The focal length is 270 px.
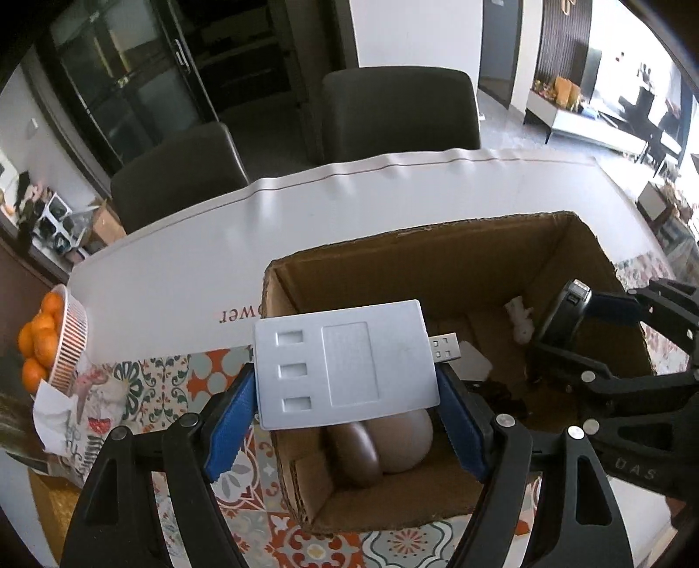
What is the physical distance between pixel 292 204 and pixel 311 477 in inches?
14.49

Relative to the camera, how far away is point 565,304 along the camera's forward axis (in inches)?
4.31

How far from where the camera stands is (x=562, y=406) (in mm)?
178

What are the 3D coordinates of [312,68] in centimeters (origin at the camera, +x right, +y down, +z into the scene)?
(-16.7, -112.1, 95.7)

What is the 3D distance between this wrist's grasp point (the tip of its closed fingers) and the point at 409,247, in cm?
7.8

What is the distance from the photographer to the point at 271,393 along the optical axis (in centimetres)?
10.1

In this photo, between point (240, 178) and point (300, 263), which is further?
point (240, 178)

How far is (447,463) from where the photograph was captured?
0.171 metres

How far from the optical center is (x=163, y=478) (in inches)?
8.77

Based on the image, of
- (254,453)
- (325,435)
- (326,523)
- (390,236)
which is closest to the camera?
(326,523)

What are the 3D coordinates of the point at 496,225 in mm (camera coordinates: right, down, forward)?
(96, -46, 148)

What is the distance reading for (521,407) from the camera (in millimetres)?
185

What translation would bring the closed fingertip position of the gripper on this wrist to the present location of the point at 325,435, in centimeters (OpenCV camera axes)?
(-1.5, 6.9, 5.2)

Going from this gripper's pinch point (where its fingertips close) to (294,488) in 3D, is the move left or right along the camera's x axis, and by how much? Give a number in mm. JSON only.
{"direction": "left", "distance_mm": 23}

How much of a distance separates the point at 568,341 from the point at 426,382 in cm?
8.5

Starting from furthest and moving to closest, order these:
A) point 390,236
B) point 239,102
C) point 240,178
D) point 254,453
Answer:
point 239,102
point 240,178
point 254,453
point 390,236

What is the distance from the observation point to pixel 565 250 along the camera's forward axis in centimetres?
16.6

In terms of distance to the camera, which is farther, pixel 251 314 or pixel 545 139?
pixel 545 139

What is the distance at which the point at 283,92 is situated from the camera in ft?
7.631

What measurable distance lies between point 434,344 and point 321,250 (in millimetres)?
82

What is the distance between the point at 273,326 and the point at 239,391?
0.032m

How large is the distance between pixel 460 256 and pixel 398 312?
0.282ft

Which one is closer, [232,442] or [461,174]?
[232,442]

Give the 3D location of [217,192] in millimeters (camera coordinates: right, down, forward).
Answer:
(-258, -208, 463)

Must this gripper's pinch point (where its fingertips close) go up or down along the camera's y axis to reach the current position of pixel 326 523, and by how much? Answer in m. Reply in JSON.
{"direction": "down", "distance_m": 0.071}

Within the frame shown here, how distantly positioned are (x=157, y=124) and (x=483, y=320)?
162.3 centimetres

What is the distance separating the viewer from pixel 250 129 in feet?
6.591
